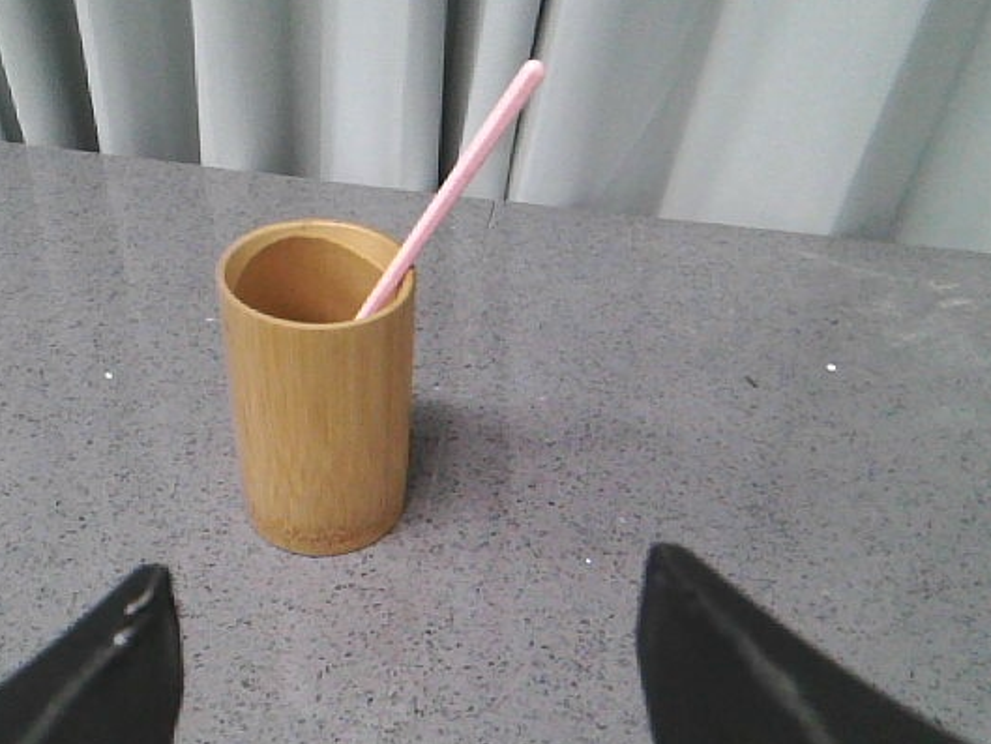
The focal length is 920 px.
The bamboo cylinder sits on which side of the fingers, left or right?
Left.
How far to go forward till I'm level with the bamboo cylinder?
Roughly 22.6 cm.
